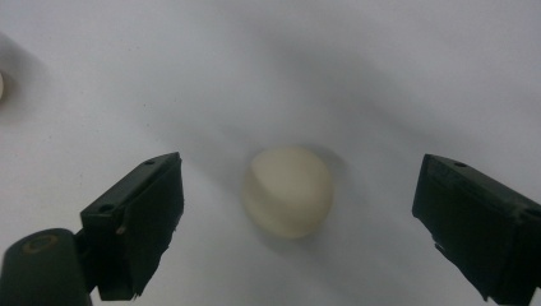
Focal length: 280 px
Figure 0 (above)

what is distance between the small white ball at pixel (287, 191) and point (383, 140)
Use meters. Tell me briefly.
My estimate is 0.057 metres.

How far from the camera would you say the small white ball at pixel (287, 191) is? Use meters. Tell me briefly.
The depth is 0.140 metres.

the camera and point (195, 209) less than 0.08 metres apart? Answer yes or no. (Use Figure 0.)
No.

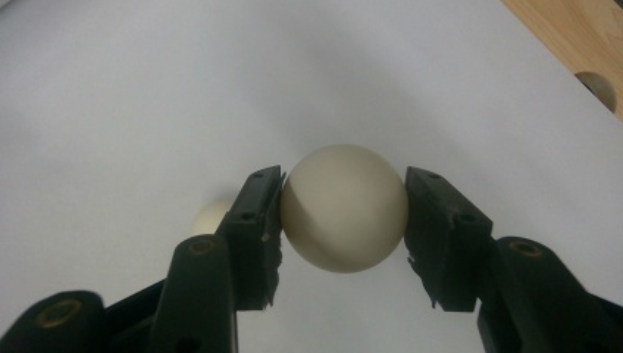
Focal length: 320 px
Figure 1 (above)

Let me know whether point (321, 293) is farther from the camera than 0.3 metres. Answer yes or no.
No.

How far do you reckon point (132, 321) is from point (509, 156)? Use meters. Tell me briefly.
approx 0.274 metres

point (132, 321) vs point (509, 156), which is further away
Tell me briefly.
Point (509, 156) is the more distant one.

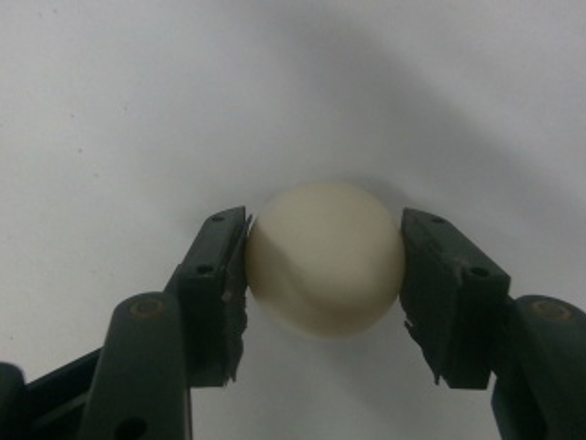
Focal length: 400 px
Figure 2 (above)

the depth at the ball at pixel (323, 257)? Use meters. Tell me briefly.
Estimated at 0.077 metres.

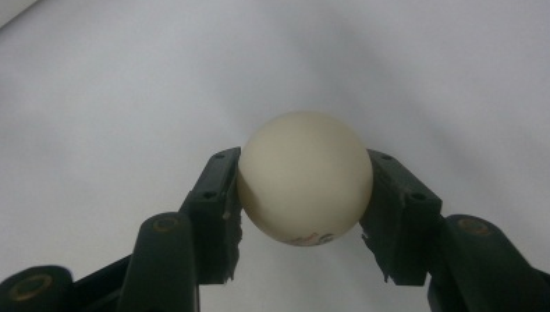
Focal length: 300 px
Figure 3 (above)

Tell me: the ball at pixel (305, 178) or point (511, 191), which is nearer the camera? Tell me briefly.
I'd say the ball at pixel (305, 178).

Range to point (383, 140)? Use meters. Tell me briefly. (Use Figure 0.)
I'd say 0.145 metres.

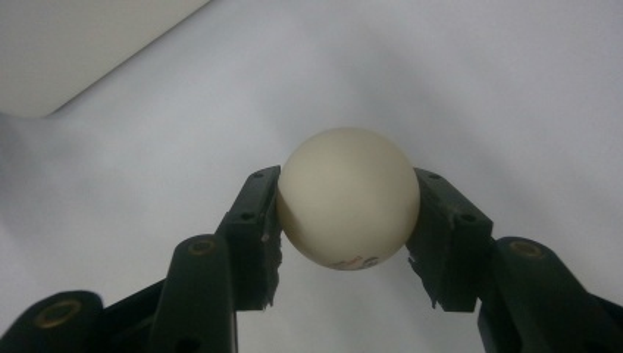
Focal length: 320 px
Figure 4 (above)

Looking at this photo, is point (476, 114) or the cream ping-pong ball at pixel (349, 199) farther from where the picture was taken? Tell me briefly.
The farther one is point (476, 114).

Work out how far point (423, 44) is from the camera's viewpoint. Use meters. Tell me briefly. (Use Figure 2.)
Somewhere near 0.124 metres.

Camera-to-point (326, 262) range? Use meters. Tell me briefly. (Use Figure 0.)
It's 0.143 metres away.

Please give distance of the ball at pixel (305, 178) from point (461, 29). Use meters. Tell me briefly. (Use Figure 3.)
Around 0.171 metres.

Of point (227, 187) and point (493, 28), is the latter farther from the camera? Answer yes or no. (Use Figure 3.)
Yes.

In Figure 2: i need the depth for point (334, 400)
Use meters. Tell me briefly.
It's roughly 0.131 metres from the lens.

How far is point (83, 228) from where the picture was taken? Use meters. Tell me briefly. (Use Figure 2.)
It's about 0.121 metres away.

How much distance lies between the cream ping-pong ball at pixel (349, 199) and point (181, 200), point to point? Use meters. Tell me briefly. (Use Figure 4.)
About 0.152 metres, straight-line.

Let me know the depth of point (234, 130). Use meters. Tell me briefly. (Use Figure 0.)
0.144 metres or so.

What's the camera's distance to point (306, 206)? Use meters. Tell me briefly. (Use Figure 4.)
Around 0.083 metres.

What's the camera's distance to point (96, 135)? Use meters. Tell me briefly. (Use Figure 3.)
Close to 0.183 metres.

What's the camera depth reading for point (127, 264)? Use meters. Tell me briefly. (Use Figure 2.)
About 0.123 metres.

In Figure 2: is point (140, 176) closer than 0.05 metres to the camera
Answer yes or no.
No.

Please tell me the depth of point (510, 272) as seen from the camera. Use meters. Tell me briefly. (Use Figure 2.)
0.132 metres or so.

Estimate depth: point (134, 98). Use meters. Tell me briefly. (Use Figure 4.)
It's 0.209 metres away.

